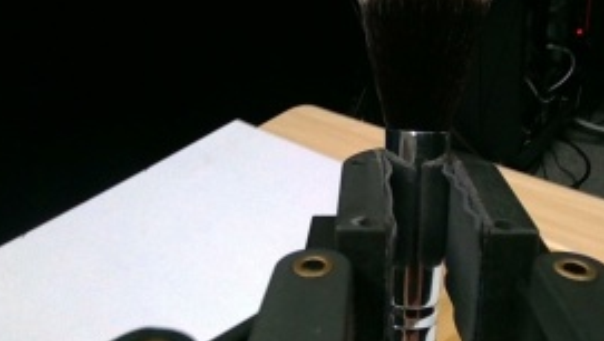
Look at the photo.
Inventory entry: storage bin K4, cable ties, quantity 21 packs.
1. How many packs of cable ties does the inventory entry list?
The entry lists 21 packs of cable ties.
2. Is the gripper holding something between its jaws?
Yes, the gripper has something held between its jaws.
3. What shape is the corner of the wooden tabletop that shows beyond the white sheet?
The corner of the tabletop is rounded.
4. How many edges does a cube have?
Twelve edges
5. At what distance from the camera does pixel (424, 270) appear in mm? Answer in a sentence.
The depth of pixel (424, 270) is 89 millimetres.
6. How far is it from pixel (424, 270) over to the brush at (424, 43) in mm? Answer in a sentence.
Pixel (424, 270) and the brush at (424, 43) are 41 millimetres apart.
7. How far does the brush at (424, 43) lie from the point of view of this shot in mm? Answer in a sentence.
The z-distance from the camera to the brush at (424, 43) is 80 millimetres.
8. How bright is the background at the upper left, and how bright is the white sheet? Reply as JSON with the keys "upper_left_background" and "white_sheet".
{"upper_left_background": "very dark", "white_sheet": "bright"}
